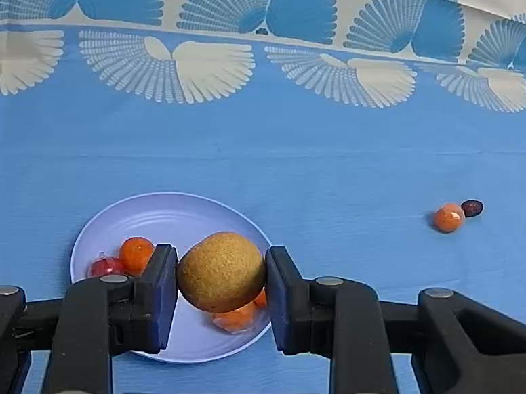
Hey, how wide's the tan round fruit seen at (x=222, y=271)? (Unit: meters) 0.025 m
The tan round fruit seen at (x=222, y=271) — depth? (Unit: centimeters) 13.4 cm
